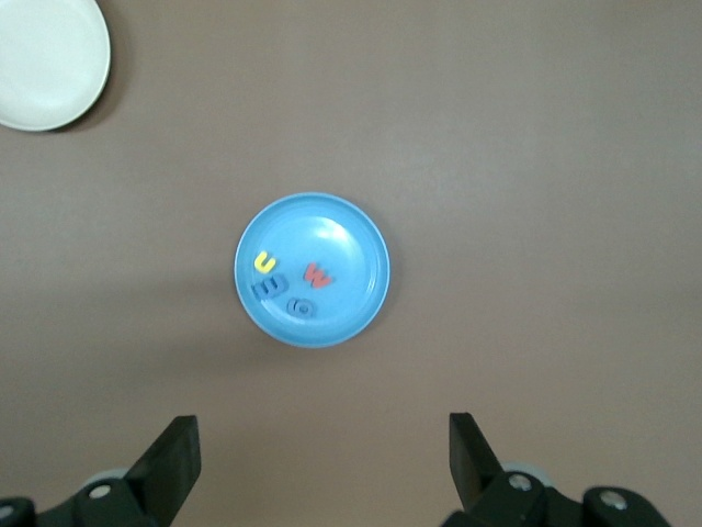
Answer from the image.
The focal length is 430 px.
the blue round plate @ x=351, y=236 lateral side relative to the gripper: right
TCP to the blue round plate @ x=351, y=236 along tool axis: 39.6 centimeters
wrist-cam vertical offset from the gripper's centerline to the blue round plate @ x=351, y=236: up 5.1 centimeters
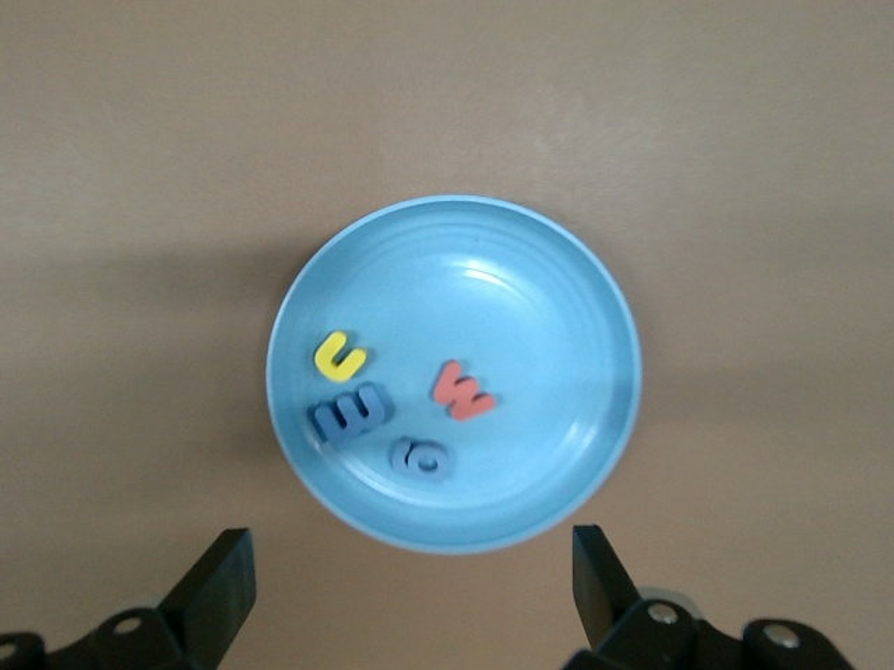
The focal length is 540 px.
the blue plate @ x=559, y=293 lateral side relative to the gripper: right
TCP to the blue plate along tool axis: 13.5 centimeters
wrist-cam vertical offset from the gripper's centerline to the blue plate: up 6.8 centimeters
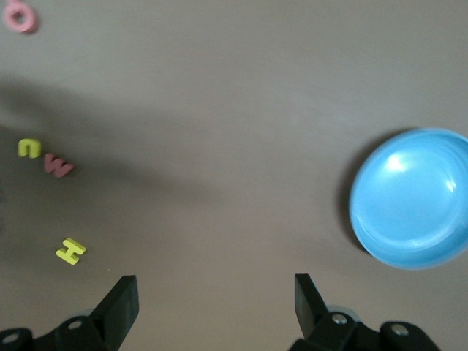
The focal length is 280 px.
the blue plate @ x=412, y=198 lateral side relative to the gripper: right
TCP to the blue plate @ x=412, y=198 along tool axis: 23.7 centimeters
